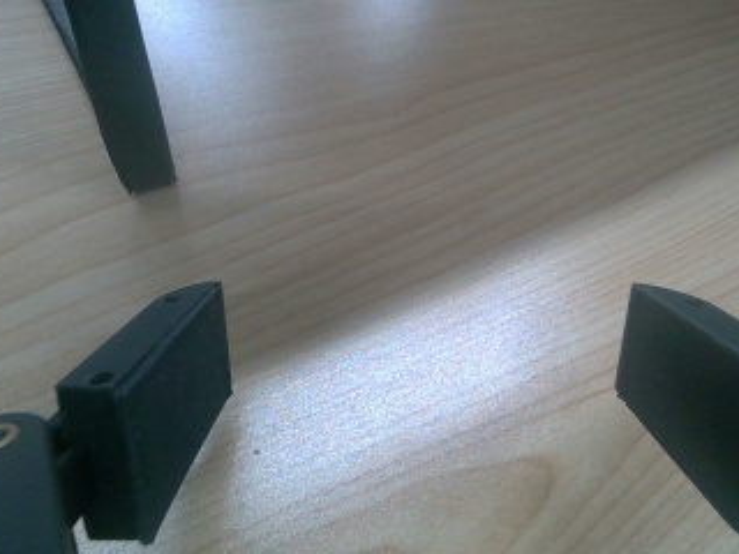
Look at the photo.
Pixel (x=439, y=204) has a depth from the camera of 15.9 cm.
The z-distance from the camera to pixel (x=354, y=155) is 16.8 cm.
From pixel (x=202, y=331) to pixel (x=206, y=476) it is 3.8 cm.
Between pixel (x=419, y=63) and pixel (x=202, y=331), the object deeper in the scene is pixel (x=419, y=63).
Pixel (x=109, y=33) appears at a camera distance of 10.8 cm.
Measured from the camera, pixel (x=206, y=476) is 10.4 cm away.
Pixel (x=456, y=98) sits 19.5 cm from the camera.
